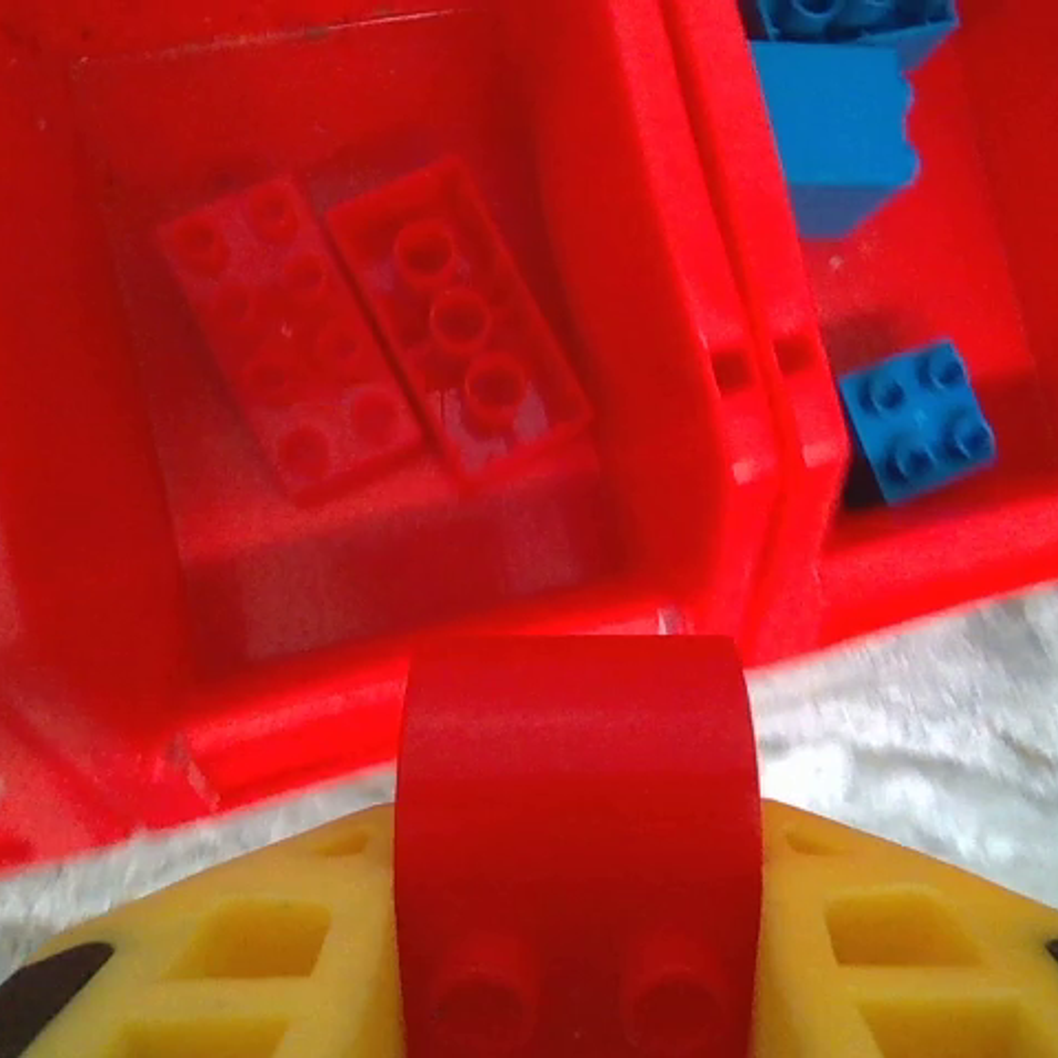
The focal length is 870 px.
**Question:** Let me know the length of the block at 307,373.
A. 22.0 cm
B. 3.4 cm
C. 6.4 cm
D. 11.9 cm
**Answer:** C

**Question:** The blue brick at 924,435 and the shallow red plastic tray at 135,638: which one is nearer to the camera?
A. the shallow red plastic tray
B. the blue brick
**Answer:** A

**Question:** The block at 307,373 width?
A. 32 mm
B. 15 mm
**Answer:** A

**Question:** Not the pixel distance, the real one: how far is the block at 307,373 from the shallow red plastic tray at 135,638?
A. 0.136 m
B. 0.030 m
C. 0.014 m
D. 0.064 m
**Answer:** D

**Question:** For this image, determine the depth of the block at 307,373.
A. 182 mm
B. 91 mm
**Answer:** A

